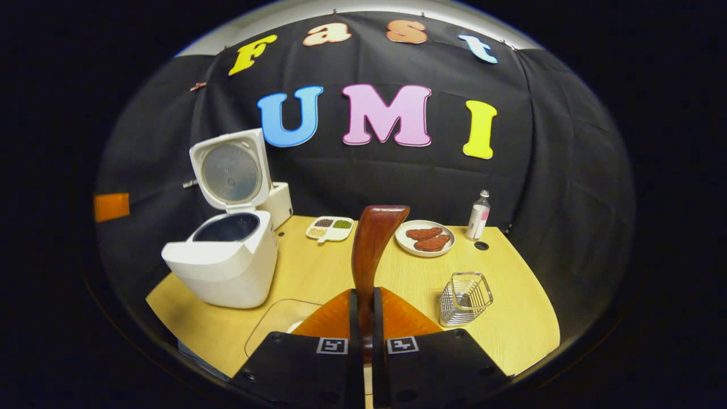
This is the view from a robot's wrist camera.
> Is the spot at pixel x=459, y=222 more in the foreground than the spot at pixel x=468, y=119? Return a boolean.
false
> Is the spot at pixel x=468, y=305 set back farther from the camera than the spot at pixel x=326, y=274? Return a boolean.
false
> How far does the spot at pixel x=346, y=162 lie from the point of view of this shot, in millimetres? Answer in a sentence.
In camera coordinates, the spot at pixel x=346, y=162 has a depth of 742 mm.
